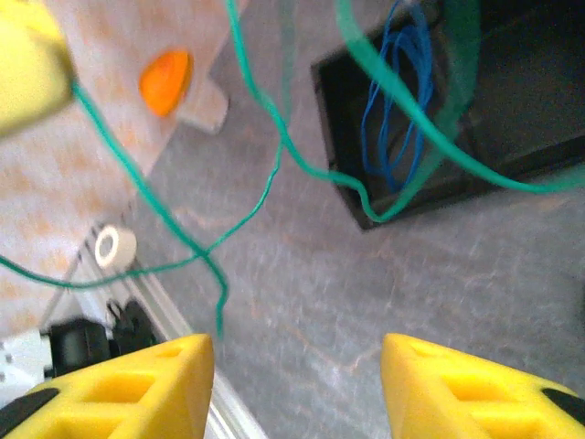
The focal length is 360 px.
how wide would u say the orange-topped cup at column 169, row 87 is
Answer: 9.0cm
